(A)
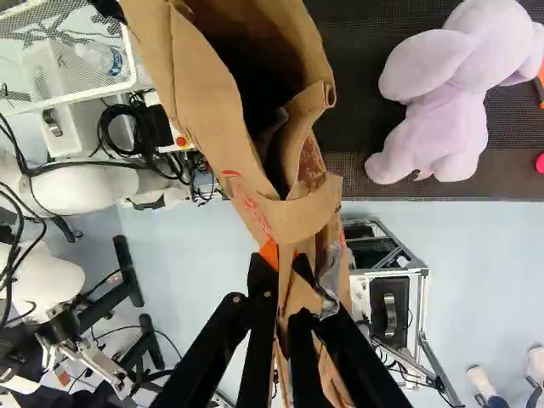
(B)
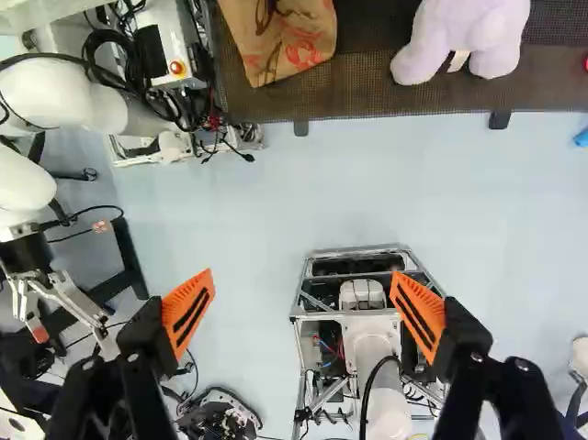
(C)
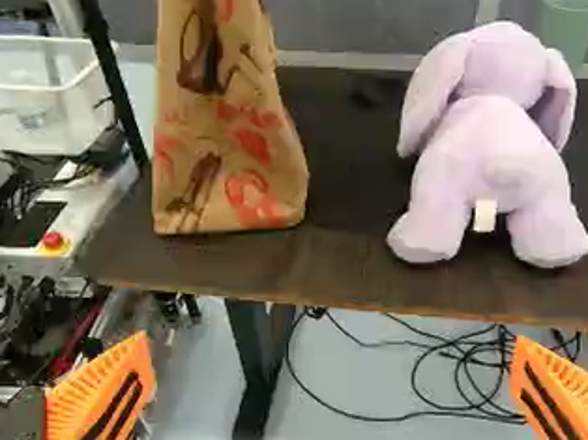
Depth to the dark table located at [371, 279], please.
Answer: 47.5 cm.
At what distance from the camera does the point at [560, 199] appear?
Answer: 43.8 cm.
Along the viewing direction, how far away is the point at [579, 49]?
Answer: 69.4 cm.
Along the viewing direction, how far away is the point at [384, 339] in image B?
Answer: 71.7 cm.
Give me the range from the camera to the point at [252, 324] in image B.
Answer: 150.3 cm.
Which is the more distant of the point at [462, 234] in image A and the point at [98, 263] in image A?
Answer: The point at [98, 263] in image A.
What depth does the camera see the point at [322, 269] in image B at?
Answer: 110.0 cm.
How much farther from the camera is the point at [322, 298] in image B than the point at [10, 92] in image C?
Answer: 17.9 cm.
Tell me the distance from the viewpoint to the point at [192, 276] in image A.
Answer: 145.7 cm.
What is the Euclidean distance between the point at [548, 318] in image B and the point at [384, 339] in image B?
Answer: 116.8 cm.
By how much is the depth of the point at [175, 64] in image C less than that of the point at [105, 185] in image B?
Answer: 93.8 cm.
